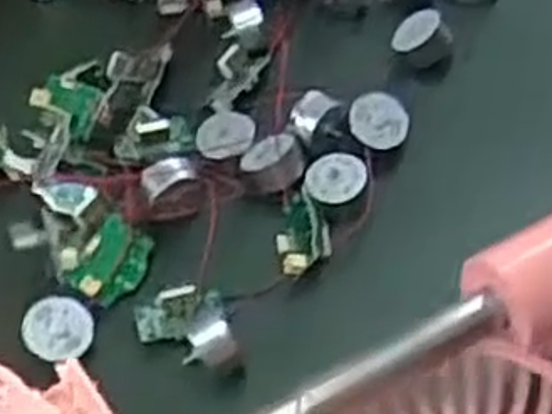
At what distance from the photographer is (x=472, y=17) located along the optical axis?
0.480 m

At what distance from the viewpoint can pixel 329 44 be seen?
1.617ft

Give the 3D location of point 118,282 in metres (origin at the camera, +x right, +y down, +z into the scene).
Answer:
(-0.059, 0.028, 0.433)

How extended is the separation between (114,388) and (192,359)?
0.029 metres

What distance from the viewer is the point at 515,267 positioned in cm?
32.9

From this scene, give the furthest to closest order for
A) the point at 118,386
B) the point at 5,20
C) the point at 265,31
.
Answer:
the point at 5,20 > the point at 265,31 > the point at 118,386

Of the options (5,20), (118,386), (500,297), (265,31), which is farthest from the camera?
(5,20)

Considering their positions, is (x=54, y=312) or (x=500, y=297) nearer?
(x=500, y=297)

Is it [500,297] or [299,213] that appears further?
[299,213]

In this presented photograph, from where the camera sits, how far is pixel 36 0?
1.746 feet

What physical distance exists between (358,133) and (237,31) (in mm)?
81

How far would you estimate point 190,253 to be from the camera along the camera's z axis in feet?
1.473

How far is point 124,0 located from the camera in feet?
1.719

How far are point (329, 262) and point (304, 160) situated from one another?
47mm

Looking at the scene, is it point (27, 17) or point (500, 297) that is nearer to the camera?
point (500, 297)

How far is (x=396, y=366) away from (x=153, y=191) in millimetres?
155

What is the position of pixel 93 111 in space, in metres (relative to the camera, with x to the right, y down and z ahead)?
(-0.074, -0.039, 0.464)

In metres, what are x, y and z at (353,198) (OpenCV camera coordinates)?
(0.029, -0.003, 0.428)

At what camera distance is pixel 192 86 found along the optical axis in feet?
1.717

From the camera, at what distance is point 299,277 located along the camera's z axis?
1.373ft

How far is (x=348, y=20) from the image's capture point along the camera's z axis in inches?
19.42

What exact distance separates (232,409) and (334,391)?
0.345ft
